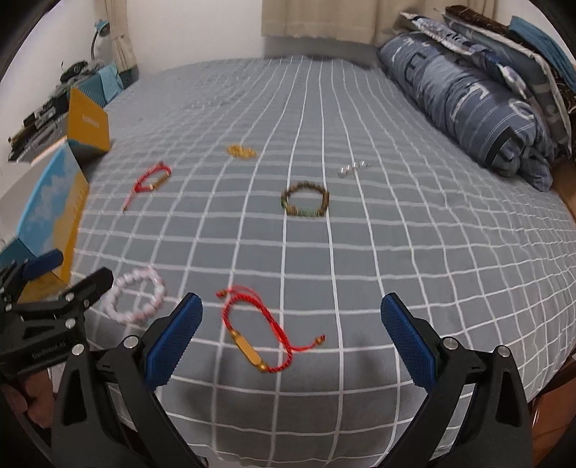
(1) Need to know the nearer one: pixel column 244, row 184 or pixel column 305, row 321. Answer in a sentence.
Solution: Pretty sure it's pixel column 305, row 321.
(2) i need the depth for pixel column 473, row 157
(Unit: inches) Tell me briefly.
Solution: Looks like 16.2 inches.
(3) Depth to pixel column 247, row 224, please. (Unit: inches) Tell me briefly.
Solution: Somewhere near 9.8 inches.
(4) In this picture, how far from the camera is pixel column 283, row 210? (Unit: inches) Answer in a sentence.
Solution: That's 10.3 inches.
(5) how far away is pixel column 473, row 213 from the camera in this shot
(Unit: inches) Tell me briefly.
Solution: 10.5 inches.
(6) How far does pixel column 226, row 354 lie from the point of view of this shot? (Unit: inches) Answer in a sentence.
Solution: It's 6.1 inches away.
